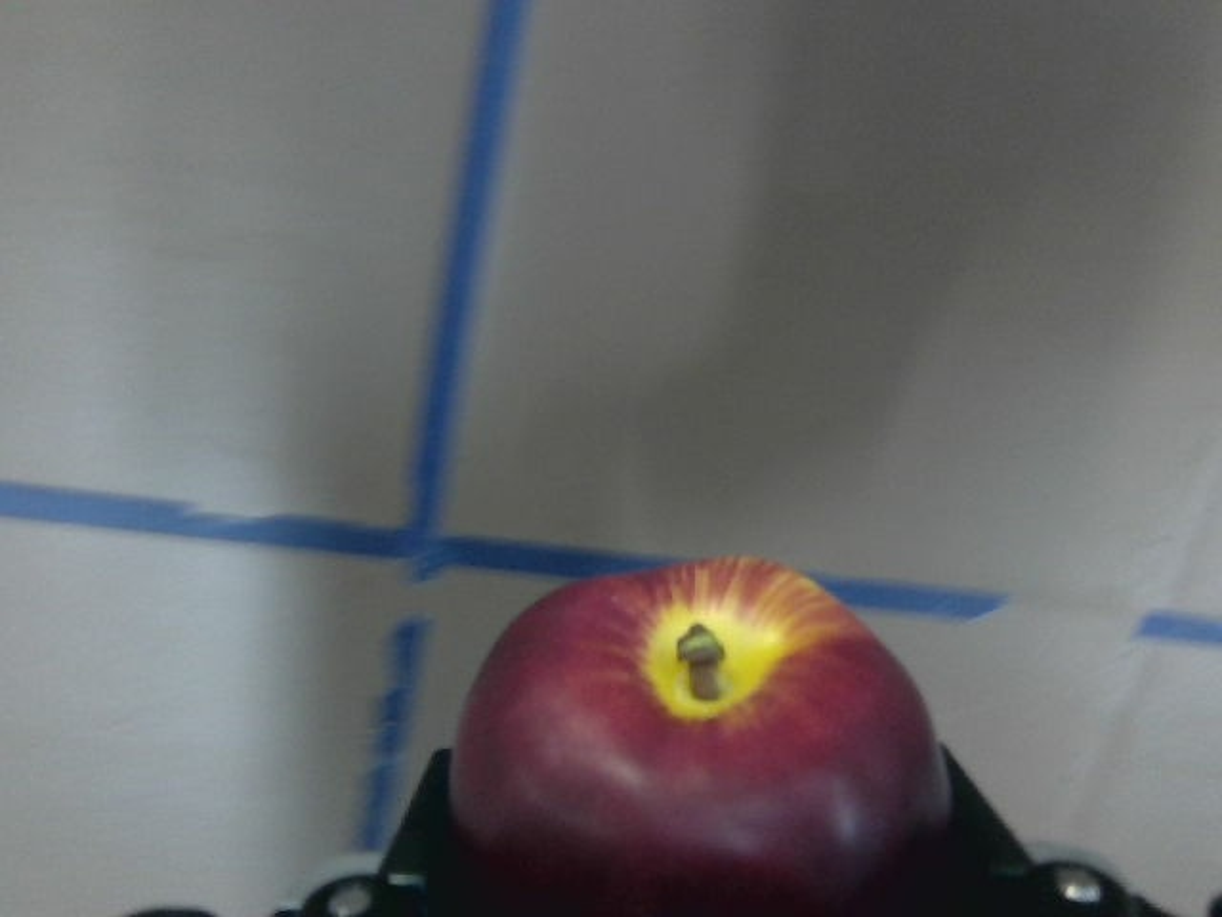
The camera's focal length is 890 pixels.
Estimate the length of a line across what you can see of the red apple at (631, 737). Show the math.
Actual size ≈ 7.8 cm
Opposite edges: (457, 737), (934, 737)
Size in the image = 934 - 457 = 477 px
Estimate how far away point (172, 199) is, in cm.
22.1
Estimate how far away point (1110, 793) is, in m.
0.314
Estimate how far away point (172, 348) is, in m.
0.232
